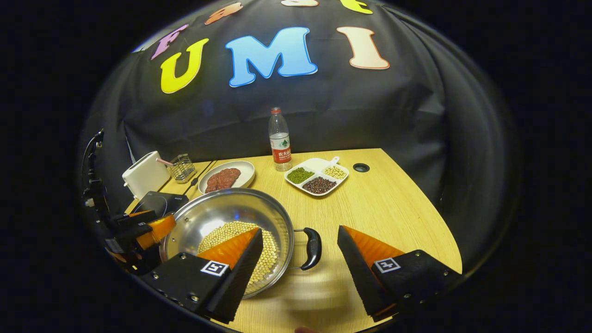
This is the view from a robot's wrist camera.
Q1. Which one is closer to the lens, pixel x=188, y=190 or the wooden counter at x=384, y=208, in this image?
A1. The wooden counter at x=384, y=208.

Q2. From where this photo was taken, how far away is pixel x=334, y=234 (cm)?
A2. 26.0 cm.

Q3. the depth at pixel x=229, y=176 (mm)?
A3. 461 mm.

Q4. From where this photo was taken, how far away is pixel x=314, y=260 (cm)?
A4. 16.2 cm.

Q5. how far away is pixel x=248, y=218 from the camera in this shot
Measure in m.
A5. 0.295 m.

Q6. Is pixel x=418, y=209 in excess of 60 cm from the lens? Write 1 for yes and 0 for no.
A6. 0

